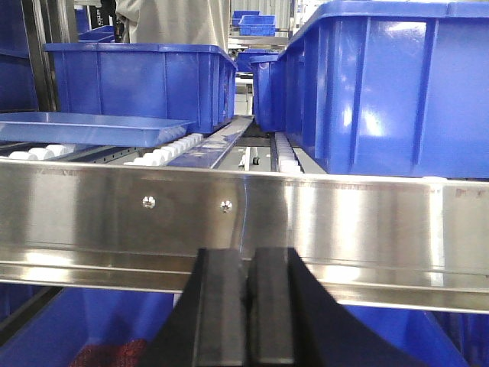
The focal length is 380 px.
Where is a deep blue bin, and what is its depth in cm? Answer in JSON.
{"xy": [179, 82], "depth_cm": 73.1}
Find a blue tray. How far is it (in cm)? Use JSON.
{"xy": [21, 126], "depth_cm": 51.1}
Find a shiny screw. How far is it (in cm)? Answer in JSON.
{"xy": [148, 202], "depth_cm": 28.4}
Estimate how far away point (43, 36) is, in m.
0.768
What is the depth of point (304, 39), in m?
0.463
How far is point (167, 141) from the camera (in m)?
0.535
